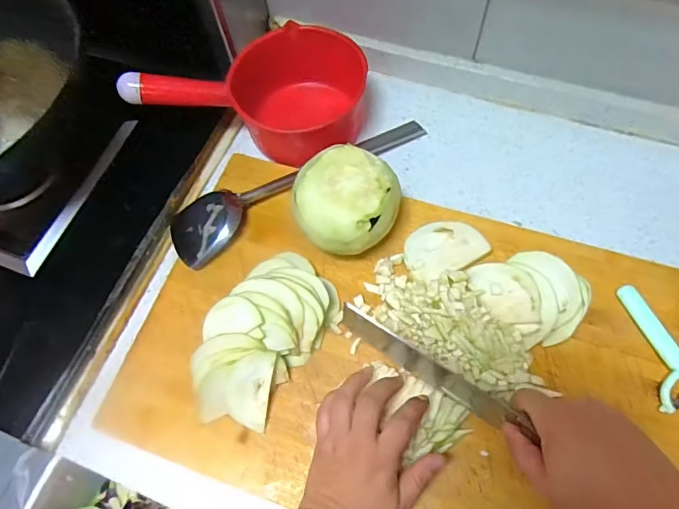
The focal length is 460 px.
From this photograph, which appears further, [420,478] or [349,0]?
[349,0]

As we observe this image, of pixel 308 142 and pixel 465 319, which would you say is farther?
pixel 308 142

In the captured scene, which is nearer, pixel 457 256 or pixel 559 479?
pixel 559 479

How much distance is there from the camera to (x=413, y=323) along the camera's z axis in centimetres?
46.8

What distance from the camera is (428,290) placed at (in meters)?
0.474

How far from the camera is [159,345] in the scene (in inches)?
19.34

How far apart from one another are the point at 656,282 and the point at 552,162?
7.36 inches

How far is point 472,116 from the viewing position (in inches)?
24.52

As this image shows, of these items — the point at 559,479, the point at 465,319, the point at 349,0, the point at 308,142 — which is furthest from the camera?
the point at 349,0

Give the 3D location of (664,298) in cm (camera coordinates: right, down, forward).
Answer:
(34.3, 4.7, 48.9)

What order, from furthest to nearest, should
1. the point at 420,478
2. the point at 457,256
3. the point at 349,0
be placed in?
the point at 349,0 > the point at 457,256 > the point at 420,478

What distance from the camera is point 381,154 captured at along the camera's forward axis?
23.61 inches

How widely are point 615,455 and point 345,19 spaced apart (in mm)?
623

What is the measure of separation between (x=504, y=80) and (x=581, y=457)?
0.471 m

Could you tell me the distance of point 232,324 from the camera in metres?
0.441

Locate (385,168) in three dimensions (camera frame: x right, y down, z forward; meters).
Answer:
(0.047, -0.088, 0.475)

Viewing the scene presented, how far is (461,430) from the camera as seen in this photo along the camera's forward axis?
1.435 feet

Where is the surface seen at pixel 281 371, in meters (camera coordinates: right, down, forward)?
(-0.057, 0.117, 0.460)

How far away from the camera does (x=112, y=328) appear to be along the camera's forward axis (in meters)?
0.520

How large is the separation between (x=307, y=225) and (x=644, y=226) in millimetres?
406

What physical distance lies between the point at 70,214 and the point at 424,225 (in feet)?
1.412

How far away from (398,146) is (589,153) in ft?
0.798

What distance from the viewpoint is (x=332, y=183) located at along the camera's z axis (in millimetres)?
463
